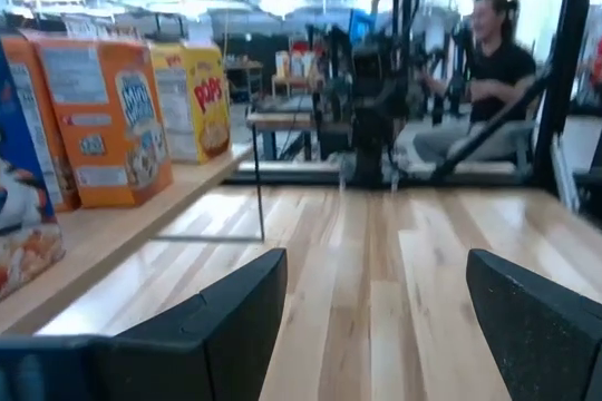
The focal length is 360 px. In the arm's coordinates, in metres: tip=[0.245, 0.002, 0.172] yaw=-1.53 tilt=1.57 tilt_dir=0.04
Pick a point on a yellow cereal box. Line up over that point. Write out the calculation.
Yellow cereal box: pixel (186, 62)
Where the gripper would land: below the picture
Gap right in the picture ≈ -0.172 m
Gap up in the picture ≈ 0.293 m
Picture right, in the arm's axes = (cos(yaw), sin(yaw)) = (cos(-1.53), sin(-1.53)) = (0.041, -0.999)
Picture up, in the arm's axes = (-sin(yaw), cos(yaw)) = (0.999, 0.041)
Move = gap right × picture right + gap up × picture up = -0.172 × (0.041, -0.999) + 0.293 × (0.999, 0.041) = (0.286, 0.184) m
Goal = tip + move = (0.245, 0.002) + (0.286, 0.184) = (0.531, 0.186) m
Length of the move = √(0.286² + 0.184²) = 0.340 m
Lined up to begin with (within 0.02 m)? 0.340 ≥ 0.02, so no
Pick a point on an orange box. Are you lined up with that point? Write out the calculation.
Orange box: pixel (23, 60)
Where the gripper would land: below the picture
Gap right in the picture ≈ -0.221 m
Gap up in the picture ≈ 0.155 m
Picture right, in the arm's axes = (cos(yaw), sin(yaw)) = (cos(-1.53), sin(-1.53)) = (0.041, -0.999)
Picture up, in the arm's axes = (-sin(yaw), cos(yaw)) = (0.999, 0.041)
Move = gap right × picture right + gap up × picture up = -0.221 × (0.041, -0.999) + 0.155 × (0.999, 0.041) = (0.146, 0.227) m
Goal = tip + move = (0.245, 0.002) + (0.146, 0.227) = (0.391, 0.229) m
Length of the move = √(0.146² + 0.227²) = 0.270 m
Lined up (within 0.02 m)? 0.270 ≥ 0.02, so no
